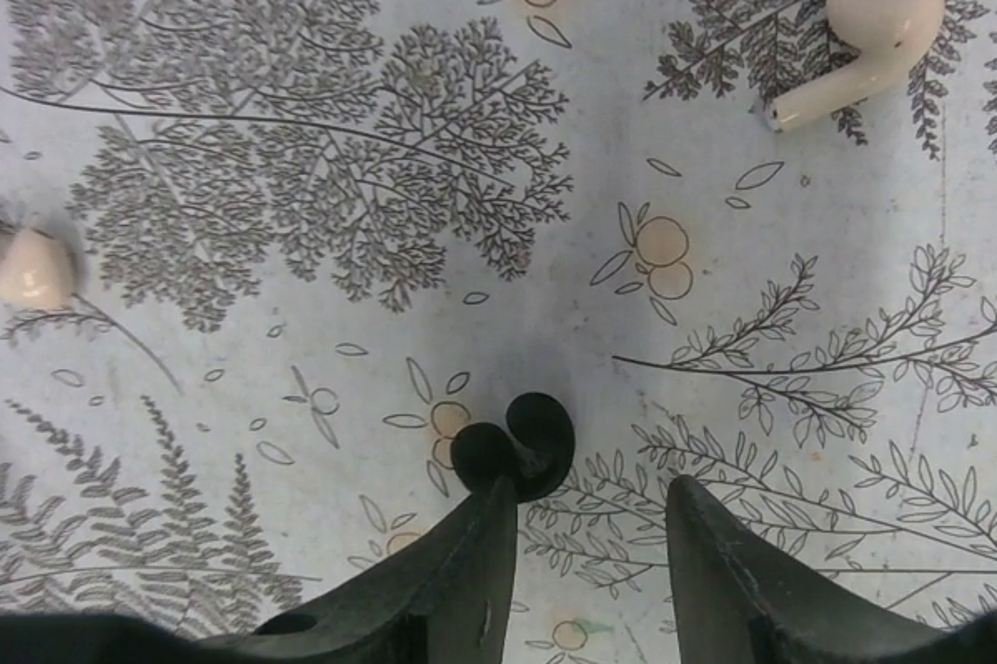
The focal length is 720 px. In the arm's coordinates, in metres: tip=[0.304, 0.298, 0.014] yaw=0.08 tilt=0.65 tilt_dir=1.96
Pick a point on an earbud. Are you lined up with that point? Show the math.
Earbud: at (25, 272)
Going straight down, the gripper lands at: (600, 476)
Error right in the picture ≈ -0.130 m
Error up in the picture ≈ 0.045 m
Picture right, in the arm's axes = (cos(yaw), sin(yaw)) = (cos(0.08), sin(0.08)) = (0.997, 0.080)
Picture up, in the arm's axes = (-sin(yaw), cos(yaw)) = (-0.080, 0.997)
Move = error right × picture right + error up × picture up = -0.130 × (0.997, 0.080) + 0.045 × (-0.080, 0.997) = (-0.133, 0.034) m
New position = tip + move = (0.304, 0.298) + (-0.133, 0.034) = (0.171, 0.332) m
Length of the move = √((-0.133)² + 0.034²) = 0.137 m
Lined up (within 0.02 m)? 0.137 ≥ 0.02, so no
